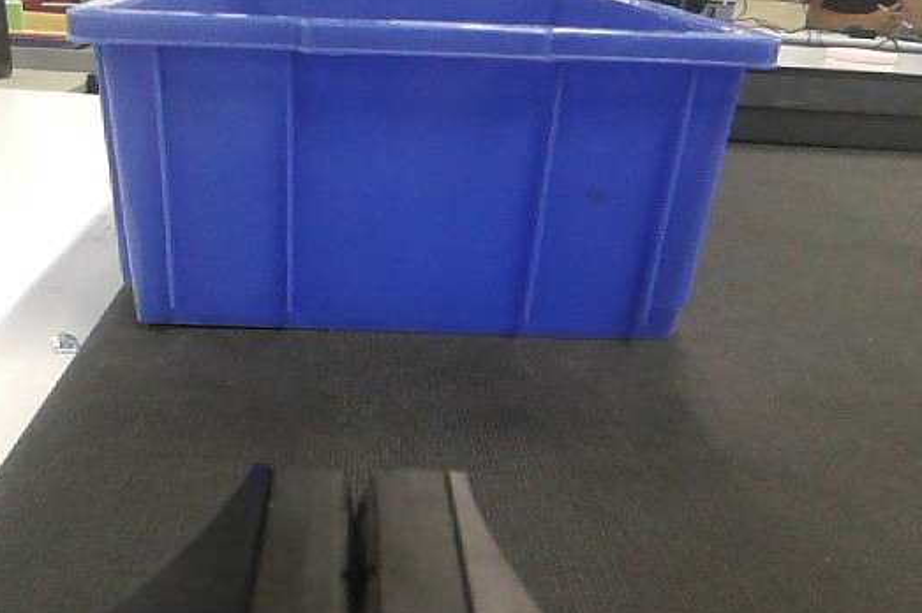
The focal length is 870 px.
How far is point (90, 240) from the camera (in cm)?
70.6
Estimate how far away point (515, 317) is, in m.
0.50
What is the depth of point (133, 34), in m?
0.42
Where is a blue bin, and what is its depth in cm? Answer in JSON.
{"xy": [411, 152], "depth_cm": 45.5}
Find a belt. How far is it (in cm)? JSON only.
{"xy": [676, 487], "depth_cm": 37.5}
